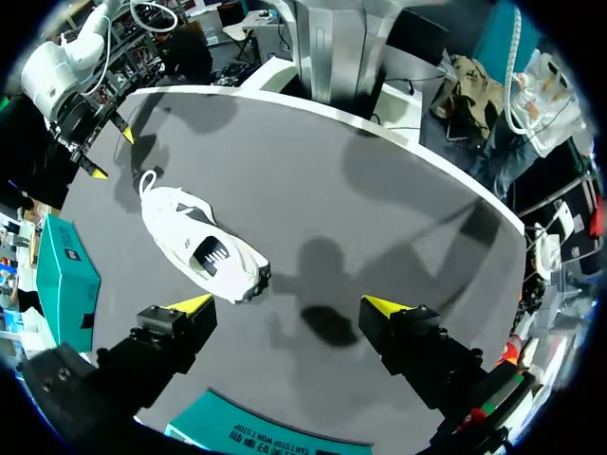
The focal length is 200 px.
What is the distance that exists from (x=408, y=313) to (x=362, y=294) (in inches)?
9.62

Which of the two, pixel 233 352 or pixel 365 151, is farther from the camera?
pixel 365 151

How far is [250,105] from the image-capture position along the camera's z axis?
1.385 feet

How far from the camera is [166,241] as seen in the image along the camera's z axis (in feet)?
0.828

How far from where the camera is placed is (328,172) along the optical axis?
358 millimetres

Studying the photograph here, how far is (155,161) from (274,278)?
1.376ft

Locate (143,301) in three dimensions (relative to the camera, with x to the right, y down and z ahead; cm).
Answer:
(-32.5, 15.9, 31.2)

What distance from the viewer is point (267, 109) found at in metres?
0.414

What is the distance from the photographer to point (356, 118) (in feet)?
1.318

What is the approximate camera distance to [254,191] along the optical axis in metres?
0.356

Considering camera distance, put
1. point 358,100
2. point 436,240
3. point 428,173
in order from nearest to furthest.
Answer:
1. point 436,240
2. point 428,173
3. point 358,100

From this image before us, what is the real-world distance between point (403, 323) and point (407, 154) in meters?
0.403

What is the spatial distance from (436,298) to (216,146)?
1.771 ft

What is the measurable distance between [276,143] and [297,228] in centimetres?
18.4

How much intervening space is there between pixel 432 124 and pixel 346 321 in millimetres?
1800

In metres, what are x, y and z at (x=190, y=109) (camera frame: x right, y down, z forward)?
(-0.304, -0.335, 0.442)

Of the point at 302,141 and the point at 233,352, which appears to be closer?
the point at 233,352

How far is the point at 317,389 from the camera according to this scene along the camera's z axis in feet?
0.847

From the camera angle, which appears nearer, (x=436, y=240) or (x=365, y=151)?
(x=436, y=240)

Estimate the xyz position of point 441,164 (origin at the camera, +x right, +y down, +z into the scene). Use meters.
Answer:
(0.332, -0.143, 0.356)

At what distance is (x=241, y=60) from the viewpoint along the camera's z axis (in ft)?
5.408

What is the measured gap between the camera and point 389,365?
6.8 centimetres

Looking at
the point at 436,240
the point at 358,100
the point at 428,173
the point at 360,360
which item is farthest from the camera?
the point at 358,100
